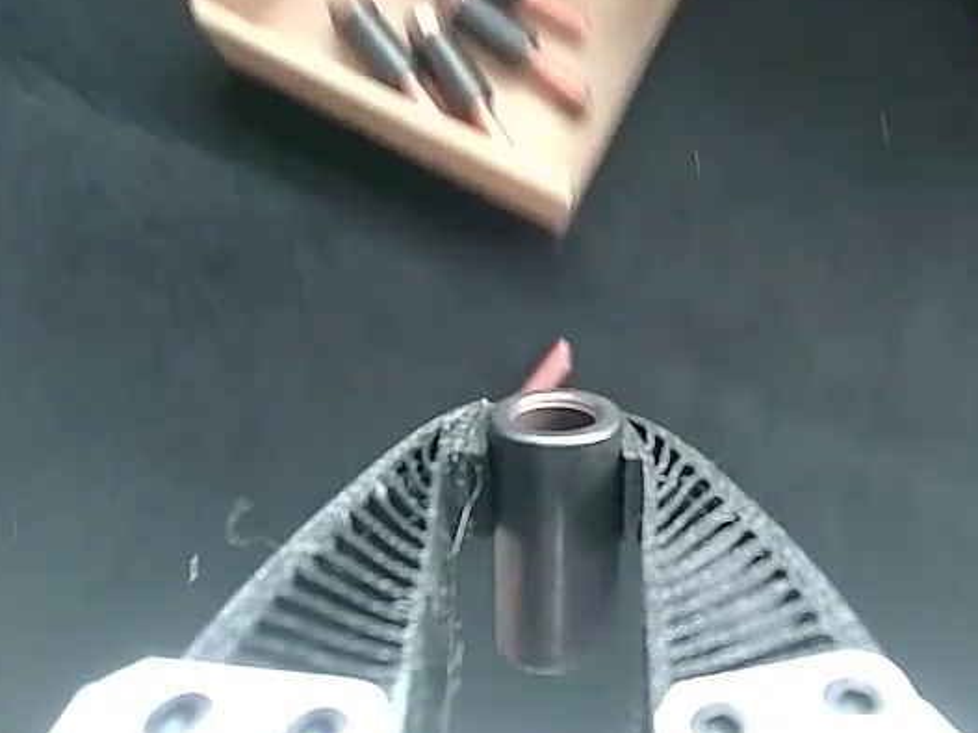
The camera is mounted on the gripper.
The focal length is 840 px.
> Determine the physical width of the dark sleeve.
1.9 centimeters
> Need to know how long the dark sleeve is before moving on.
4.3 centimeters
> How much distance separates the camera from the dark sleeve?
12.1 centimeters
